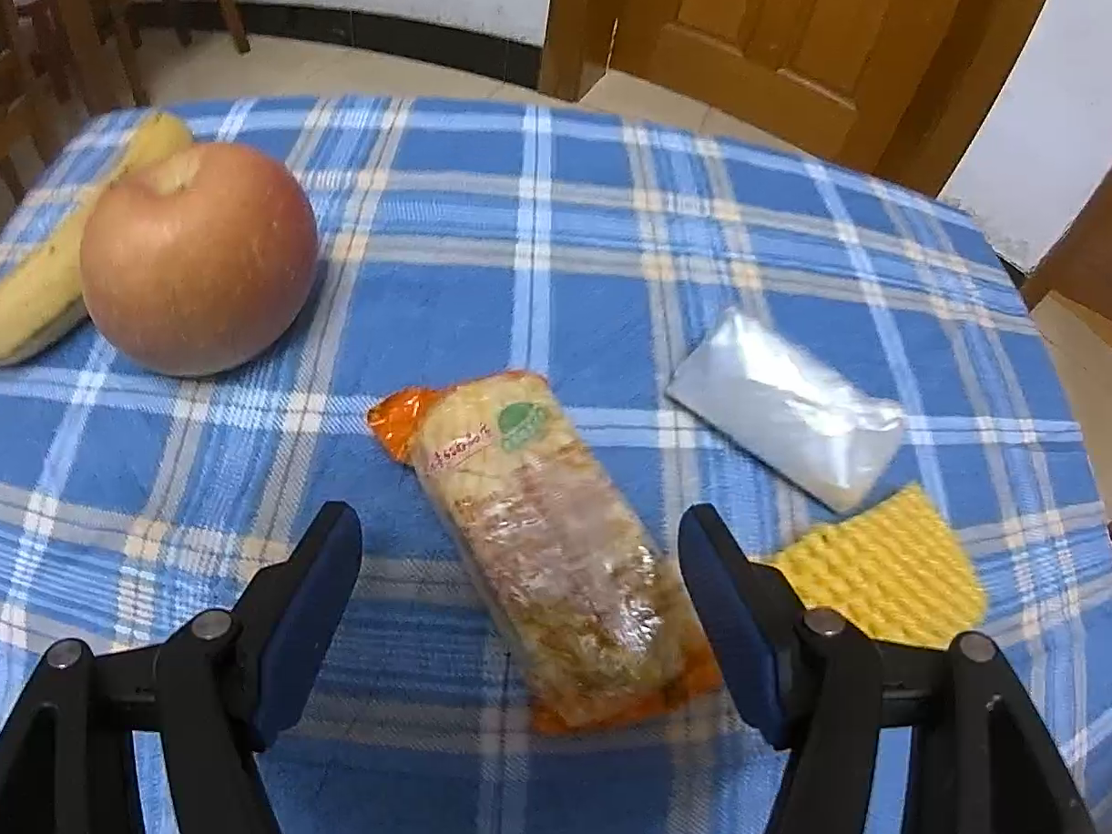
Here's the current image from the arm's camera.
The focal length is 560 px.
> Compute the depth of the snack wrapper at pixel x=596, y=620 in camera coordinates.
115 mm
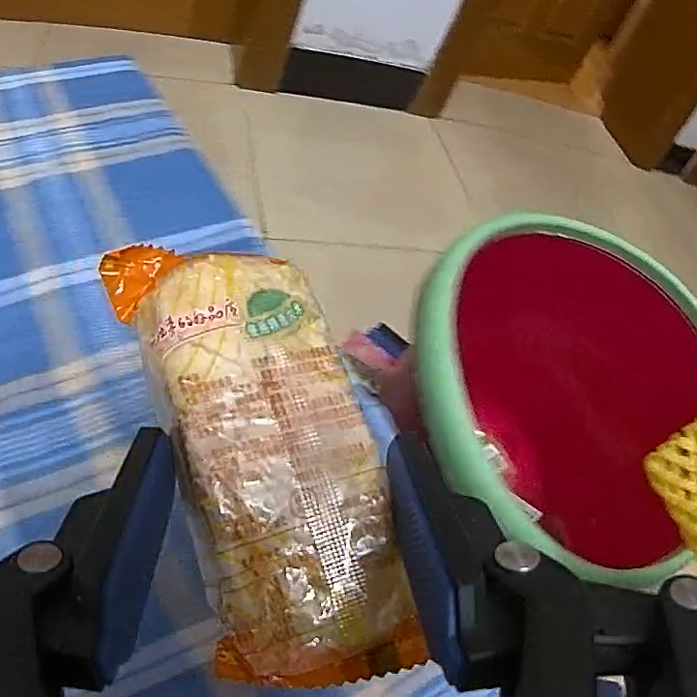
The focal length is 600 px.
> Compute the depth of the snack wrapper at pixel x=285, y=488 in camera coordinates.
103 mm
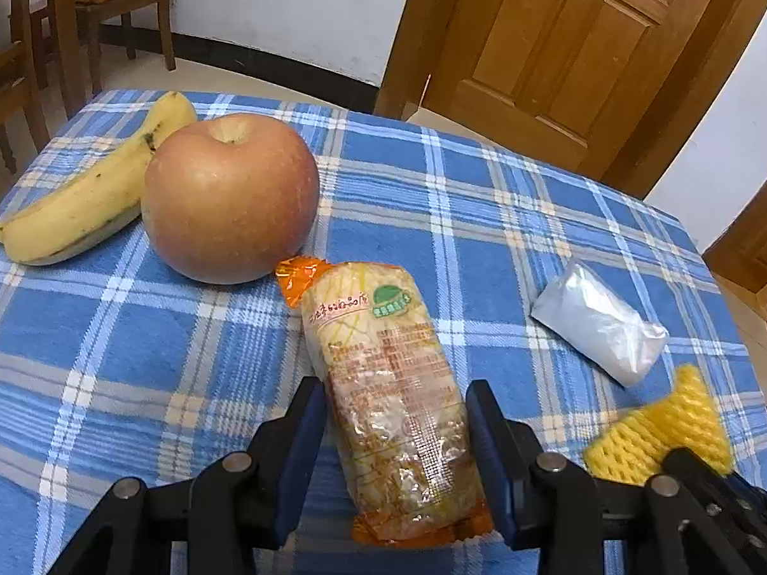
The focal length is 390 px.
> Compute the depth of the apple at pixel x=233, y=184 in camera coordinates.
115 mm
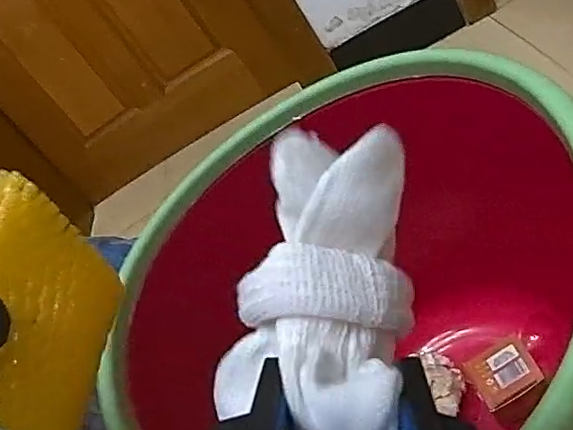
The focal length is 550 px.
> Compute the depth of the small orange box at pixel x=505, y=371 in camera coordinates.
358 mm
